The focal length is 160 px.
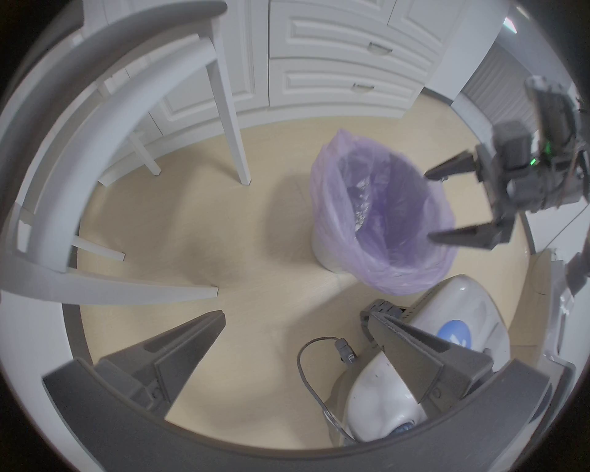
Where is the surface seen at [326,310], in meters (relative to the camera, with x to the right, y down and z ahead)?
(0.081, 0.190, 0.385)

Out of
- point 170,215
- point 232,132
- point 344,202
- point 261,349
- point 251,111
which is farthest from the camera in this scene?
point 251,111

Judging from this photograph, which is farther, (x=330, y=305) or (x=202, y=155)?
(x=202, y=155)

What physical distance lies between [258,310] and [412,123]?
127.0cm

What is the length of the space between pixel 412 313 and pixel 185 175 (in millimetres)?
715

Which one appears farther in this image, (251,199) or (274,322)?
(251,199)

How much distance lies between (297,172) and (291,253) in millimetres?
269

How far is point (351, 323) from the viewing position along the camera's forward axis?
38.0cm

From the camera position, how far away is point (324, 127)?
58.8 cm

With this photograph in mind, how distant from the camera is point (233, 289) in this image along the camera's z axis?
1.245 feet

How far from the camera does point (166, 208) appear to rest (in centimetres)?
42.6

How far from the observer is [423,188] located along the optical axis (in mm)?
244

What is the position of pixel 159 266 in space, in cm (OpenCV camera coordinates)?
(-39.6, 8.6, 37.3)

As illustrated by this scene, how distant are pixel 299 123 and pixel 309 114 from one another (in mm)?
63

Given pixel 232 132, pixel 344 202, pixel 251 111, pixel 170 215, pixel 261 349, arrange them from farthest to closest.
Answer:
pixel 251 111
pixel 170 215
pixel 261 349
pixel 232 132
pixel 344 202

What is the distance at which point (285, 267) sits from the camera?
0.409m

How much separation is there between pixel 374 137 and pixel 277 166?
19.17 inches

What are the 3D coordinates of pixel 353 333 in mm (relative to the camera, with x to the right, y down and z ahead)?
(158, 259, 372)

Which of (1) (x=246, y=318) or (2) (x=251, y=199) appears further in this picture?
(2) (x=251, y=199)

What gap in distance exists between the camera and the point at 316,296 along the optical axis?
1.292ft

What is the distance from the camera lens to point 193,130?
45.7cm

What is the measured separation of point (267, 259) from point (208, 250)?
167 mm

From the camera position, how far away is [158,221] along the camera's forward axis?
0.411 meters
